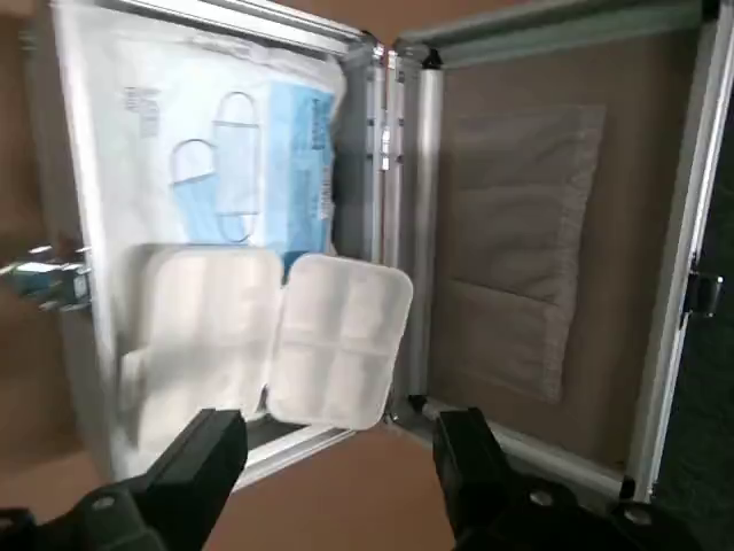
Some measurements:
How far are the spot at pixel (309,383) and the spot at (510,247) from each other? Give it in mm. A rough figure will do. Around 145 mm.
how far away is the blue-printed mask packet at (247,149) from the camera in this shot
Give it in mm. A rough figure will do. Around 233 mm.
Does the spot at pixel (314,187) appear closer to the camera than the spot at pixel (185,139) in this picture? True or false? False.
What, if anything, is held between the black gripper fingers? The gripper fingers are open and don't appear to be holding anything.
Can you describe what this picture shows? An open metal-framed case holds a packet of face masks and an open white compartment box, with a fabric pocket inside its lid and black gripper fingers in front.
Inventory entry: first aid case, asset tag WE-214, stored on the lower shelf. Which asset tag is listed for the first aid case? WE-214
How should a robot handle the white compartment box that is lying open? Grip it gently by its edge and keep it level, so its hinge isn't strained and anything inside doesn't spill.
